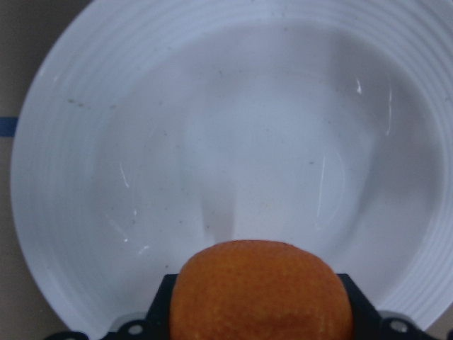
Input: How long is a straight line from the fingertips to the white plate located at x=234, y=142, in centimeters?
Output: Approximately 7.4cm.
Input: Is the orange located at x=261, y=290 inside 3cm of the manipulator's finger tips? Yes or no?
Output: No.
